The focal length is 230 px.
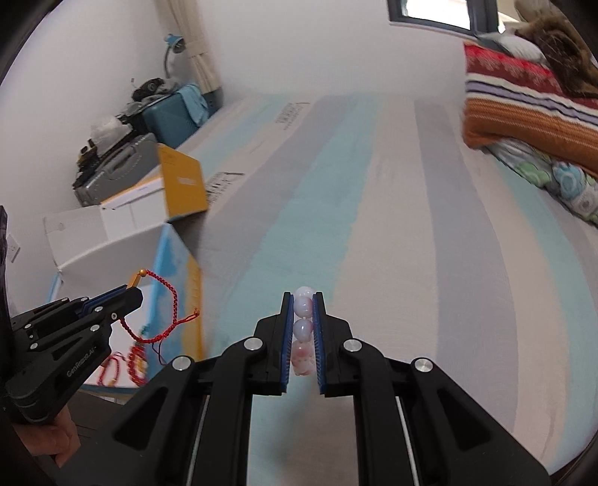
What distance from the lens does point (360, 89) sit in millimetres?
911

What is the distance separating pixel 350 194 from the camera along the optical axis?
47.7 cm

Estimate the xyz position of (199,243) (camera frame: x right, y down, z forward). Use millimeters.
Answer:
(-211, 0, 426)

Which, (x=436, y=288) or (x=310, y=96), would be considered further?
(x=310, y=96)

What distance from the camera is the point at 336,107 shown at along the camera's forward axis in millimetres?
858

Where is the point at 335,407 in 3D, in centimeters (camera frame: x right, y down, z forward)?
(3.5, 18.9, 21.6)

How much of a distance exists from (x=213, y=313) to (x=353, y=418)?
24.4cm

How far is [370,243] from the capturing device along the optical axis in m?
0.375

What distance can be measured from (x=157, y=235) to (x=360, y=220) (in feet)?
1.150

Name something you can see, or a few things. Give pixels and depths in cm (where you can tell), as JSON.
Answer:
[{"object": "pale pink bead bracelet", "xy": [304, 329]}, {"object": "striped bed", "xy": [411, 224], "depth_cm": 39.3}]

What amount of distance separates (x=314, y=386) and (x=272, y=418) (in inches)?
2.62

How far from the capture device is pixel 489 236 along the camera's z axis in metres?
0.345

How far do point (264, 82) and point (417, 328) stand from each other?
50.86 inches

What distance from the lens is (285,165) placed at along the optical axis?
603mm

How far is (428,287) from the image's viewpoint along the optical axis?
0.300 meters

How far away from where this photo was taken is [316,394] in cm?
23.0

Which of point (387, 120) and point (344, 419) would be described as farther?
point (387, 120)
